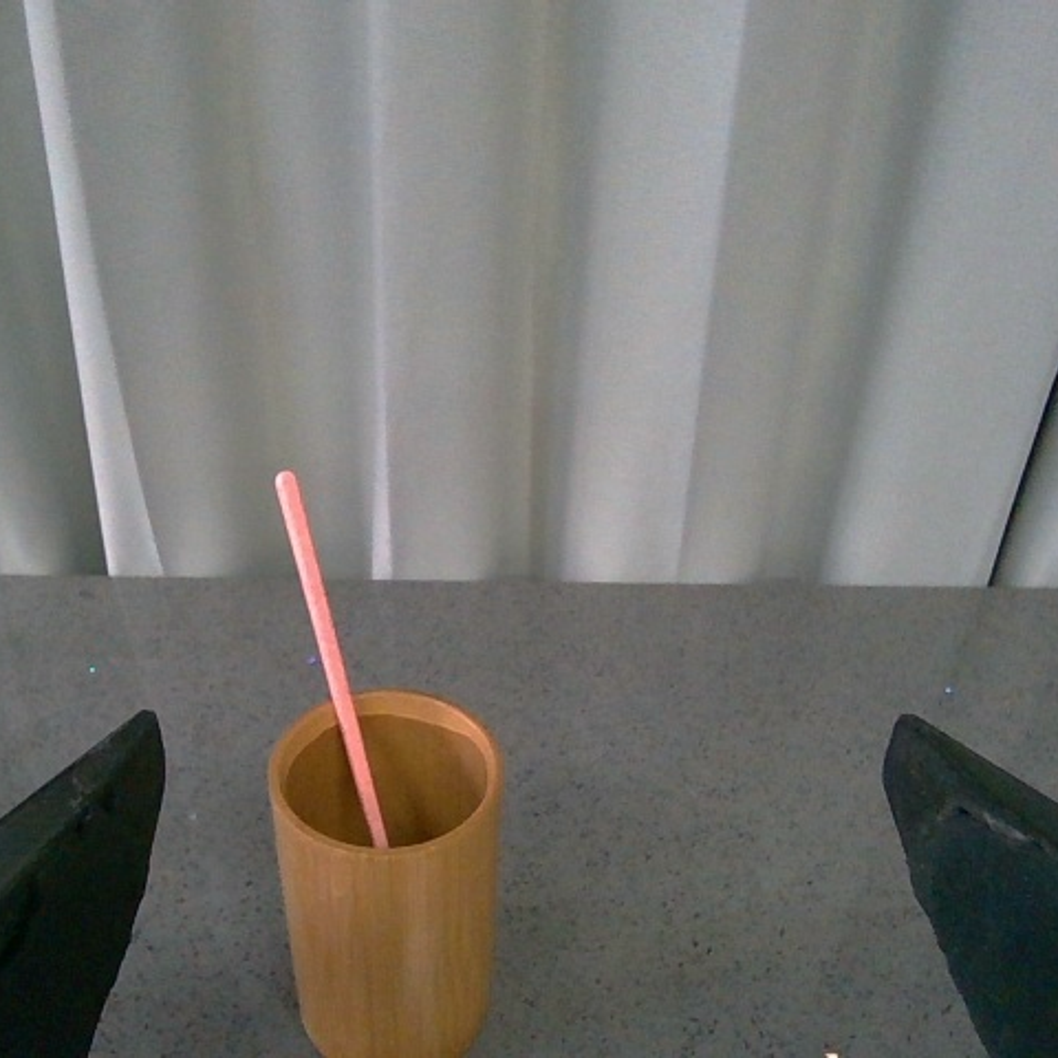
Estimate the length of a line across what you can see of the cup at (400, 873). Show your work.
Actual span ~ 7.4 cm
Edge pixels: (281, 873), (494, 873)
Span in pixels = 494 - 281 = 213 px
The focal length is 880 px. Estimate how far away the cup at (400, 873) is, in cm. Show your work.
Distance from the camera = focal length * actual span / span in pixels = 880 * 7.4 / 213 = 30.6 cm
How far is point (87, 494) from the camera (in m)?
0.67
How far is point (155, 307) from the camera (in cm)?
55.2
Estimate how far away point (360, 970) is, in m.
0.30
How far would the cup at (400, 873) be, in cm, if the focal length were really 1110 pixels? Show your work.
Distance from the camera = focal length * actual span / span in pixels = 1110 * 7.4 / 213 = 38.6 cm
